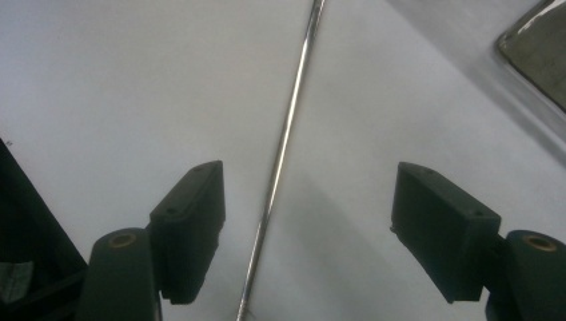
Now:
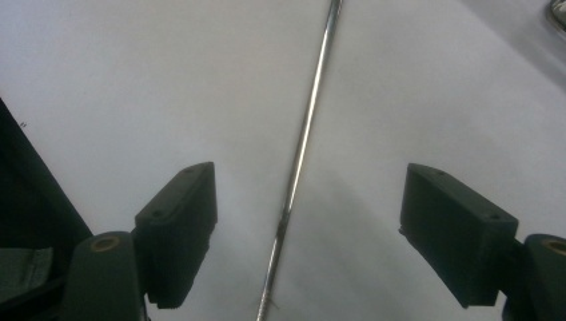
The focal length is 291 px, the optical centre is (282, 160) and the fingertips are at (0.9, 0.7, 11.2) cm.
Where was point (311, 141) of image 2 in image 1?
[291, 144]
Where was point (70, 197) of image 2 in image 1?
[54, 212]
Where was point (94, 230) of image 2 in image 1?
[76, 243]
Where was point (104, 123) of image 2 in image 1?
[90, 142]
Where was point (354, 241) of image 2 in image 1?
[328, 246]
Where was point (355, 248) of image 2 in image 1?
[330, 253]
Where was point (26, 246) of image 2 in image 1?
[4, 260]
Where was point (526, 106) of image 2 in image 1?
[479, 129]
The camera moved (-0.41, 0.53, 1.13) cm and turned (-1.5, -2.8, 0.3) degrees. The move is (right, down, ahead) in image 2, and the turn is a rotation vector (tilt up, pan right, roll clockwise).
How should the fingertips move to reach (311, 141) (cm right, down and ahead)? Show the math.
Same point in image 1: (291, 144)
Lens distortion: small
With the camera's turn undone = (291, 144) rotated by (1.5, 2.8, -0.3) degrees = (305, 136)
Parallax in x = 305 - 311 = -6 px, too small to triangulate
Depth by eye: about 14.2 cm
Right of the camera = (x - centre x) * depth / focal length = (311 - 282) * 14.2 / 291 = 1.4 cm
Down from the camera = (y - centre y) * depth / focal length = (141 - 160) * 14.2 / 291 = -0.9 cm
From the fingertips = (right, down, depth) - fingertips = (1.4, -0.9, 14.2) - (0.9, 0.7, 11.2) = (0.5, -1.6, 3.0) cm
Between the fingers? no
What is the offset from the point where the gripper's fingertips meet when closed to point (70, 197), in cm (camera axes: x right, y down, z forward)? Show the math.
Same point in image 1: (54, 212)
Lens distortion: small
With the camera's turn undone = (54, 212) rotated by (1.5, 2.8, -0.3) degrees = (77, 204)
Parallax in x = 77 - 70 = 7 px, too small to triangulate
Depth by eye: about 14.0 cm
Right of the camera = (x - centre x) * depth / focal length = (70 - 282) * 14.0 / 291 = -10.2 cm
Down from the camera = (y - centre y) * depth / focal length = (197 - 160) * 14.0 / 291 = 1.8 cm
From the fingertips = (right, down, depth) - fingertips = (-10.2, 1.8, 14.0) - (0.9, 0.7, 11.2) = (-11.1, 1.1, 2.8) cm
Between the fingers? no
